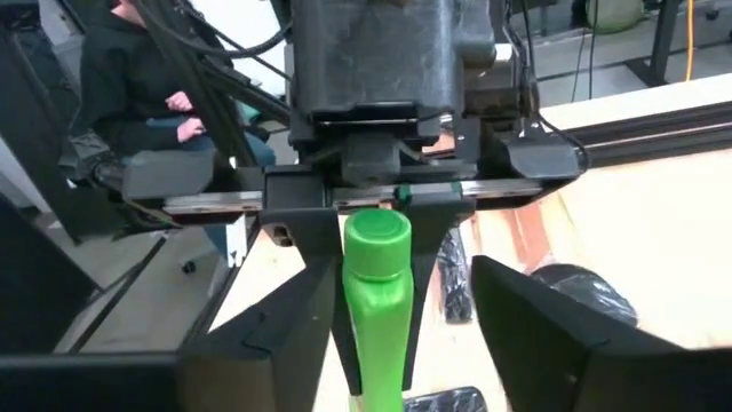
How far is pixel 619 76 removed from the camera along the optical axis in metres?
2.410

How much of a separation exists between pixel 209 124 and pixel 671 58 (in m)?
2.823

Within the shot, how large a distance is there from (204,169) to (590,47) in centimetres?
342.4

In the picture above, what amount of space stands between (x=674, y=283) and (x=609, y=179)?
16.3 centimetres

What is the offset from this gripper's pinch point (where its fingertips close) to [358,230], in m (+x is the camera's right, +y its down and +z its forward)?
(-0.015, -0.010, 0.012)

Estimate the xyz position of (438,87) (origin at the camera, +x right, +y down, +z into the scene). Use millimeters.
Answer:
(18, -33, 104)

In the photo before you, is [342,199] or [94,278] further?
[94,278]

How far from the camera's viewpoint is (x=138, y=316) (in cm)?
180.1

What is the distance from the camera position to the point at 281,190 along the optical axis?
0.143 metres

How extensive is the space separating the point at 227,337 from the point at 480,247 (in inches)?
15.19

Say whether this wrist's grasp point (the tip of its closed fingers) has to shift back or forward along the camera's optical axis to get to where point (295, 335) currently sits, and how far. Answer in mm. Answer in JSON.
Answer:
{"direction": "back", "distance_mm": 40}

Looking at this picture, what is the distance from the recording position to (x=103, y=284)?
208.5 centimetres

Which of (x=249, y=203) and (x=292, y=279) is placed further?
(x=249, y=203)

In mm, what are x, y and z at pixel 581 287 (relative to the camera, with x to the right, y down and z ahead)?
(189, 75, 334)

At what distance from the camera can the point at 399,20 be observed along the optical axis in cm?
10.0

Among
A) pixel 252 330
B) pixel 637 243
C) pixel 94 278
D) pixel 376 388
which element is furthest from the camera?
pixel 94 278

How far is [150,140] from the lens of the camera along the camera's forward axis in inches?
49.70

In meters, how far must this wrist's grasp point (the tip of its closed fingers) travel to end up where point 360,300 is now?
0.023

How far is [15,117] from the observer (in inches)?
78.86

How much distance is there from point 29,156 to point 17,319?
1025mm

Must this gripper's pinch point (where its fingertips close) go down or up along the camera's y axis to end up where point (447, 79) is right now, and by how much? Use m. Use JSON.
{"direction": "up", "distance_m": 0.054}

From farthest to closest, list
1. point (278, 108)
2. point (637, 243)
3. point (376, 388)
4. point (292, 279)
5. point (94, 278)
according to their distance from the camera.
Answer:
point (94, 278) > point (278, 108) > point (637, 243) > point (376, 388) > point (292, 279)

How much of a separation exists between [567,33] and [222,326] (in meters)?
3.814

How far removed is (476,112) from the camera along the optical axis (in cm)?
45.1

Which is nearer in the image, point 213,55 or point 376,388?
point 376,388

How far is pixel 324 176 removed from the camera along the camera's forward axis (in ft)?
0.490

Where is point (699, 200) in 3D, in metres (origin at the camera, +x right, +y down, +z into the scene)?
(0.343, -0.005, 0.387)
